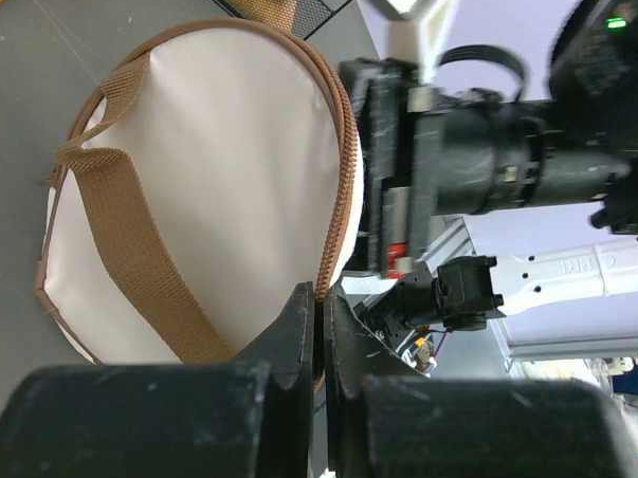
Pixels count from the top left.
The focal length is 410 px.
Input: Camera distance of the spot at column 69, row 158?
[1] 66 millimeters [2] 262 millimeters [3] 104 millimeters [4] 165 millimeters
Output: [4]
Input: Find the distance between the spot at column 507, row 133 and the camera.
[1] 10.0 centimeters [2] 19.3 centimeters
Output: [2]
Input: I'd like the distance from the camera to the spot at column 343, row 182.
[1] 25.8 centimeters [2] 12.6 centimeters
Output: [2]
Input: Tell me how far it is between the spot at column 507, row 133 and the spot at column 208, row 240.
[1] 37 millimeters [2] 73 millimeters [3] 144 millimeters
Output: [3]
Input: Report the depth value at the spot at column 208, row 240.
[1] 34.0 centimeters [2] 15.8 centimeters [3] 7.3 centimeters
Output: [2]
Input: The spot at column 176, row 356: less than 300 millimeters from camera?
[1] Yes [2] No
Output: [1]
